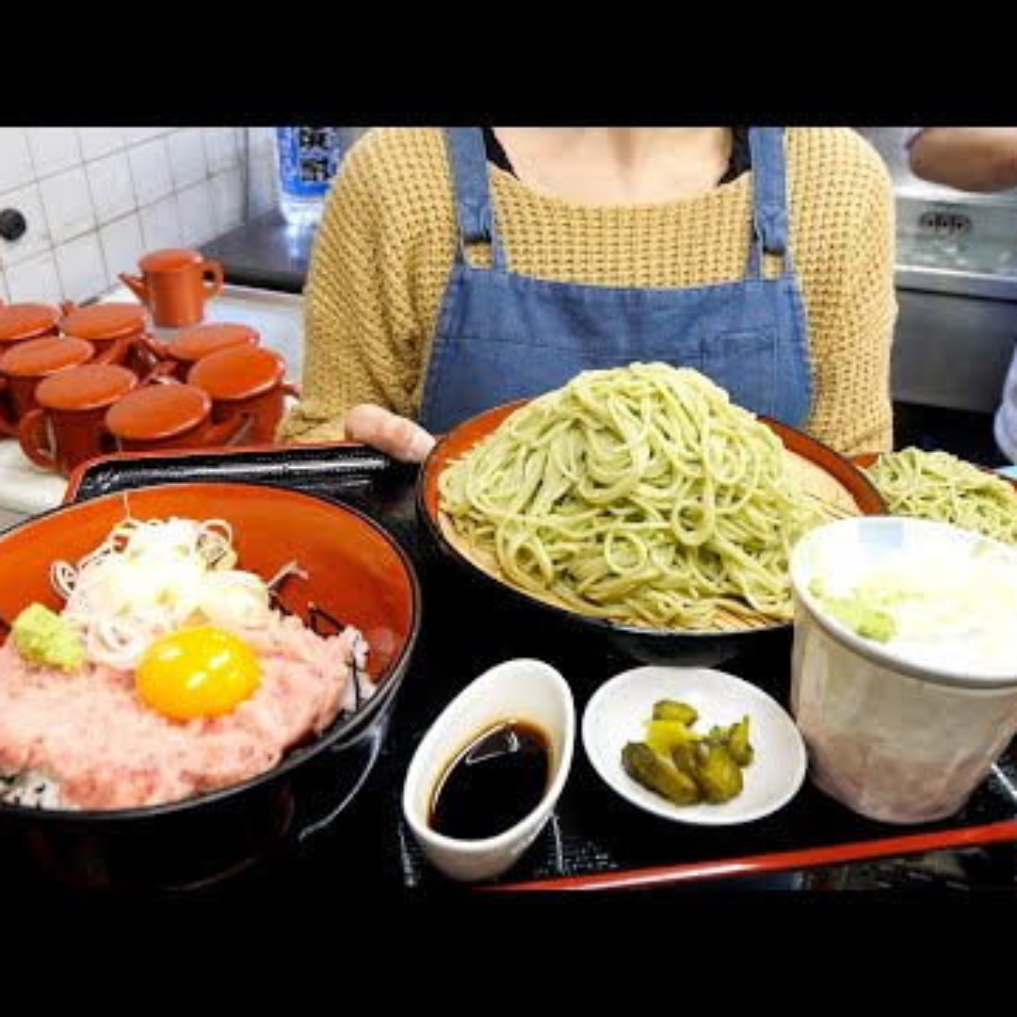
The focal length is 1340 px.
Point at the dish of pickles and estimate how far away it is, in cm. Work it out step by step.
Pixel: (693, 744)
Edges: (583, 718), (806, 772)
Size in the image = √((806 - 583)² + (772 - 718)²) = 229 px
Real size ≈ 8.1 cm
Depth = focal length × real size / size in the image = 1340 × 8.1 / 229 = 47.4 cm
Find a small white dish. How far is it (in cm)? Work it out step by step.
Pixel: (464, 730)
Edges: (439, 868), (538, 662)
Size in the image = √((538 - 439)² + (868 - 662)²) = 229 px
Real size ≈ 8.0 cm
Depth = focal length × real size / size in the image = 1340 × 8.0 / 229 = 46.8 cm
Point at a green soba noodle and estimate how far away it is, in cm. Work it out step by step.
Pixel: (637, 501)
Edges: (444, 470), (823, 521)
Size in the image = √((823 - 444)² + (521 - 470)²) = 382 px
Real size ≈ 16.3 cm
Depth = focal length × real size / size in the image = 1340 × 16.3 / 382 = 57.2 cm
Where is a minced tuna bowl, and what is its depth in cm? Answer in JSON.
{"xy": [153, 676], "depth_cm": 46.8}
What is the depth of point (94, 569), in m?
0.514
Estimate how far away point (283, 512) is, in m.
0.542
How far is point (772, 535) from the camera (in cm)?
56.8
